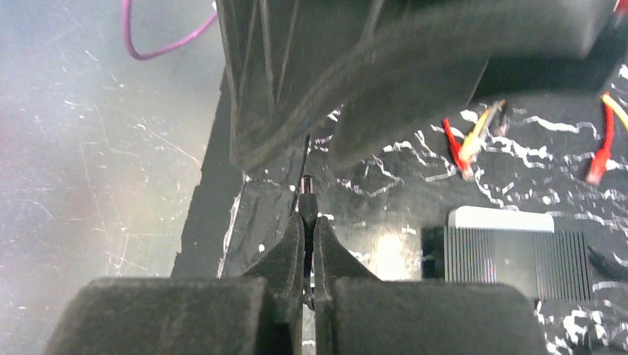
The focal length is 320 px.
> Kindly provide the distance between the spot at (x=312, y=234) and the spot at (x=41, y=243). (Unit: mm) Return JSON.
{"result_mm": 417}
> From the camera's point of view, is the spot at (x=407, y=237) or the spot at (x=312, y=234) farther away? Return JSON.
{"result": "spot at (x=407, y=237)"}
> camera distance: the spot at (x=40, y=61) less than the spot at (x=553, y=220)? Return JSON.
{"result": false}
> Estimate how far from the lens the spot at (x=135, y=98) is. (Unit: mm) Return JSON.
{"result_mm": 411}
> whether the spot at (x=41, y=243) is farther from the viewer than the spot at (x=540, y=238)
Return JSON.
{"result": true}
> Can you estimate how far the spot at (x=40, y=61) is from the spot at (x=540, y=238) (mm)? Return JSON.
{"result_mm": 642}
